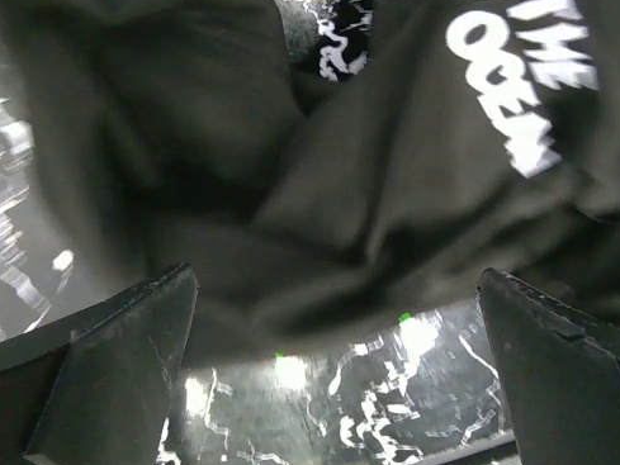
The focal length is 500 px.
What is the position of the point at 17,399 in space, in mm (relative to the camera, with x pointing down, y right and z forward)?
(22, -39, 69)

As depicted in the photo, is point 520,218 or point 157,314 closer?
point 157,314

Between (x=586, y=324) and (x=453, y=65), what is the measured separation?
3.05 inches

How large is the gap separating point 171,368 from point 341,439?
0.22 metres

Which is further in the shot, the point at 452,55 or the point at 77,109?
the point at 77,109

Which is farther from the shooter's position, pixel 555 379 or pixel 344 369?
pixel 344 369

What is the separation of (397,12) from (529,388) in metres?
0.12

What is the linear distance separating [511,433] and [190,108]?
13.04 inches

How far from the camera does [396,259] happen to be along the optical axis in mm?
183

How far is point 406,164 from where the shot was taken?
0.512 feet

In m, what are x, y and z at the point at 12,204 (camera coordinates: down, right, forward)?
(-0.010, -0.105, 0.180)

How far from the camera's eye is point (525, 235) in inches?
7.33

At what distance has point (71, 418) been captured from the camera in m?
0.08

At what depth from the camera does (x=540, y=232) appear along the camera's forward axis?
18.6cm

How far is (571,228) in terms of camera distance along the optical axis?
0.610ft

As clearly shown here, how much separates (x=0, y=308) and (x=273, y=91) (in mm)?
144

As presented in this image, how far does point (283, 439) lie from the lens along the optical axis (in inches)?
12.15

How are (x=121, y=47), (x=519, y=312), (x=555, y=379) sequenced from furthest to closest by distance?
(x=121, y=47) → (x=519, y=312) → (x=555, y=379)

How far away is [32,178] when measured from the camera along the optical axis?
0.574 ft

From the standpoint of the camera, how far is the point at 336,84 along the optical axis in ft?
0.54

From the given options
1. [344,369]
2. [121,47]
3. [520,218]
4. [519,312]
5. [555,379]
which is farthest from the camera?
[344,369]

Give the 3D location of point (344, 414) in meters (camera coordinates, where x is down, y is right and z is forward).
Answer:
(0.111, 0.021, 0.303)

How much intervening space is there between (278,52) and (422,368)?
200 mm
